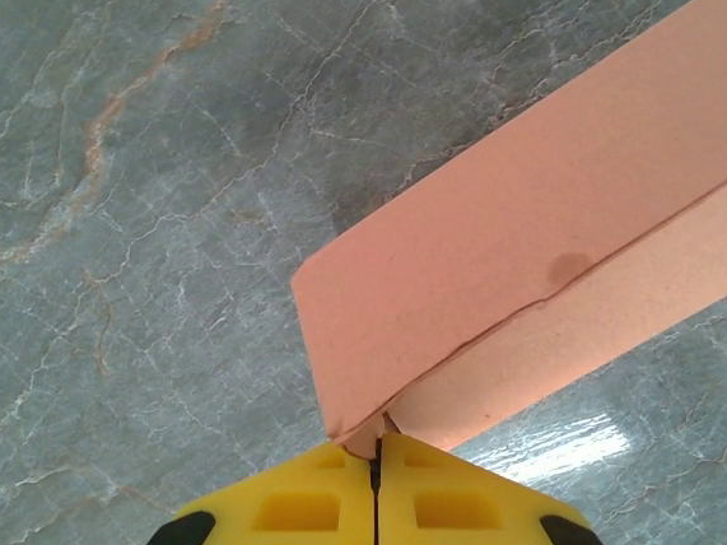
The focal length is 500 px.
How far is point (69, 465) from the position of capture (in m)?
0.21

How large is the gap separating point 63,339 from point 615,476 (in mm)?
239

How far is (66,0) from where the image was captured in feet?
0.62

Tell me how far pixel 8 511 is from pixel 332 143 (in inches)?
8.19

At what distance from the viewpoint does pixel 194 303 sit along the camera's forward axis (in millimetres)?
203

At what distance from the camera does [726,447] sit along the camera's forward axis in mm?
210

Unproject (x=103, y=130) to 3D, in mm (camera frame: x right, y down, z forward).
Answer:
(-101, -55, 195)

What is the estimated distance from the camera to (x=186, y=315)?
204 millimetres

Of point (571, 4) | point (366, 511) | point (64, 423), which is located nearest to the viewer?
point (366, 511)

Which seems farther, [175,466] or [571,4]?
[175,466]

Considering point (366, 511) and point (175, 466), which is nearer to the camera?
point (366, 511)

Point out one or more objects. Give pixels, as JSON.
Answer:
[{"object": "salmon-coloured paper box", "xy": [503, 266]}]

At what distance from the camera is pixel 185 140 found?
0.642 feet

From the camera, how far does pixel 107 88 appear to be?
19.3cm

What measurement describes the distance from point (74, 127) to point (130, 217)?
0.131 ft

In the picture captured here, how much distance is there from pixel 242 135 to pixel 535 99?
0.12 meters

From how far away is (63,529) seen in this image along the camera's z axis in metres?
0.21

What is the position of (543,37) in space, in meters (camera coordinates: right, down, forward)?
(0.069, -0.090, 0.191)
